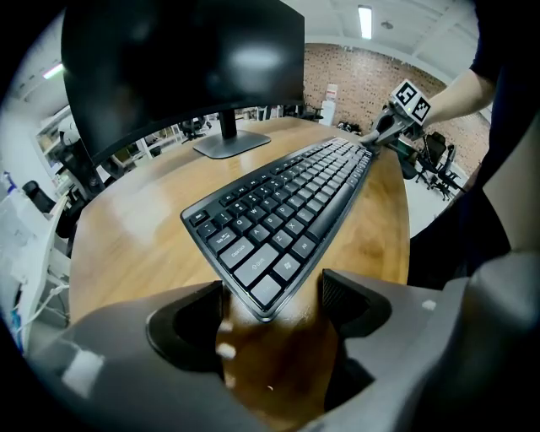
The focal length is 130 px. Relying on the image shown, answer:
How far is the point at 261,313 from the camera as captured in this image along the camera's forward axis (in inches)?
3.11

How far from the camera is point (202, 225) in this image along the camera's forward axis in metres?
0.118

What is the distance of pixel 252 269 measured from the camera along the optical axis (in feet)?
0.316

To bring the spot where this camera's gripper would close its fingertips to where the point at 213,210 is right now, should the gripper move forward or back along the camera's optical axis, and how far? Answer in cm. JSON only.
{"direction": "forward", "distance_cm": 2.4}

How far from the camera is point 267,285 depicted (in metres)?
0.090

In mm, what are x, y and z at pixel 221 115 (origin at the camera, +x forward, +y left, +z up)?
(265, 129, 246)

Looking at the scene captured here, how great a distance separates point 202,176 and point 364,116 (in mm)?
3972

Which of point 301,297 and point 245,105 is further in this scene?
point 245,105

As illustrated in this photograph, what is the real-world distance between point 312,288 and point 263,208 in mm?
95

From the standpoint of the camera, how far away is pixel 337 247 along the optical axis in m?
0.131

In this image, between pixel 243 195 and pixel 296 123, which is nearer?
pixel 243 195

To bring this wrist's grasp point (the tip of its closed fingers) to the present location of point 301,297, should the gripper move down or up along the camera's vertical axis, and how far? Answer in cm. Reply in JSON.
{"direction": "down", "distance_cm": 2.3}

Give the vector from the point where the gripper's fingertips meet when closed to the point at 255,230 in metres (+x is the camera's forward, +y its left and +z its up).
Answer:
(0.009, 0.024, 0.035)

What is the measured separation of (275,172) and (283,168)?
0.062ft

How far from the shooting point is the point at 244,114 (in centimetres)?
376.8

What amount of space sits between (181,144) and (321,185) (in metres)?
0.458

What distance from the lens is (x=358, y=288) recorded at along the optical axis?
0.067 m

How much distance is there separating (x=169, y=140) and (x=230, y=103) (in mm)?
3661

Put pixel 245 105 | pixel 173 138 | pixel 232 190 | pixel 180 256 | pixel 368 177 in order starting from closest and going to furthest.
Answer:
1. pixel 180 256
2. pixel 232 190
3. pixel 368 177
4. pixel 245 105
5. pixel 173 138

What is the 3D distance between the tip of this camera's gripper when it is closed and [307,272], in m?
0.024

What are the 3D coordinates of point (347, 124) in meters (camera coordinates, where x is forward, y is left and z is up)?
(2.587, -1.909, 2.229)

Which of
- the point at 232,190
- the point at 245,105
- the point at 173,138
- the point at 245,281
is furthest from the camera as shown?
the point at 173,138

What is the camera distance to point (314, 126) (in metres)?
0.501

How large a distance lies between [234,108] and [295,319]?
1.277ft

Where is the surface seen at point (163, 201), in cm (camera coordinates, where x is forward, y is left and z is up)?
(17.2, 18.0, 1.7)

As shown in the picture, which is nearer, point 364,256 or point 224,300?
point 224,300

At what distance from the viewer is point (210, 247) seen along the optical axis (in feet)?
0.351
